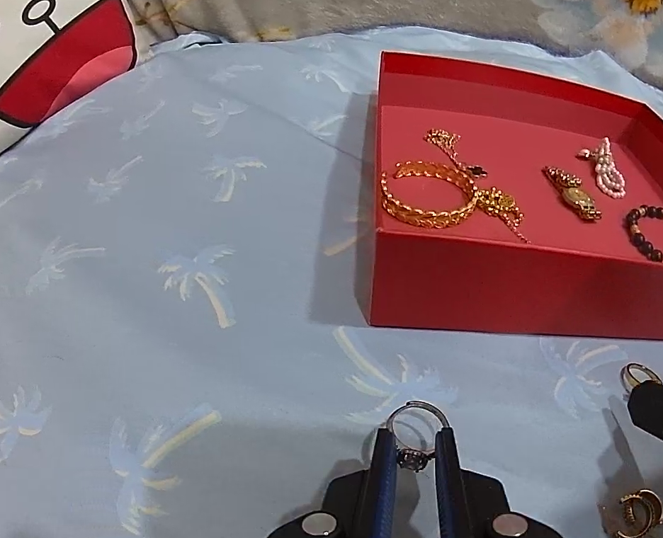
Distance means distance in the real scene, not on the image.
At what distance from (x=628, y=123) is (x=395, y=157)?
0.767 ft

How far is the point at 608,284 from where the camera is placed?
146mm

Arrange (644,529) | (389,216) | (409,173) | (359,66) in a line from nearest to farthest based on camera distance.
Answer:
(644,529) < (389,216) < (409,173) < (359,66)

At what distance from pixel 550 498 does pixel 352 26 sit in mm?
520

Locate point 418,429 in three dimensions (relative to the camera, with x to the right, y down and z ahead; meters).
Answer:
(0.029, 0.055, 0.142)

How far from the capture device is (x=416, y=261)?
0.15 meters

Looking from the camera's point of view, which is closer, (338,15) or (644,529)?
(644,529)

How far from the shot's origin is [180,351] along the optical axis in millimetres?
167

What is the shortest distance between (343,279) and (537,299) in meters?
0.09

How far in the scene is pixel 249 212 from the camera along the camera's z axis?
0.24 metres

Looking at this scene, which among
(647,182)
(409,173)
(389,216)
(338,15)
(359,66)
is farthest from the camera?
(338,15)

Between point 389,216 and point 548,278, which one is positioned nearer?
point 548,278

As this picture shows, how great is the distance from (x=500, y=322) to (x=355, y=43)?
367mm

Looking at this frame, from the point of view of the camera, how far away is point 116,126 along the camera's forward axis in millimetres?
332

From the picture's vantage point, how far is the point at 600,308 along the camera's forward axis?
0.16 m

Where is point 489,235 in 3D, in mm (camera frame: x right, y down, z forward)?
(83, -19, 221)

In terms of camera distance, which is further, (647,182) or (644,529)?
(647,182)

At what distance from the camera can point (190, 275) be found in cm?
20.0

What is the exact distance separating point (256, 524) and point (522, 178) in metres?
0.26

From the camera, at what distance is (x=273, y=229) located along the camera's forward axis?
0.22 metres

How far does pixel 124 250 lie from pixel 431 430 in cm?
17.6

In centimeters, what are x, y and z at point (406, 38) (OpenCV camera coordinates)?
(7.4, -26.8, 44.7)

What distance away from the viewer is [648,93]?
1.251 feet
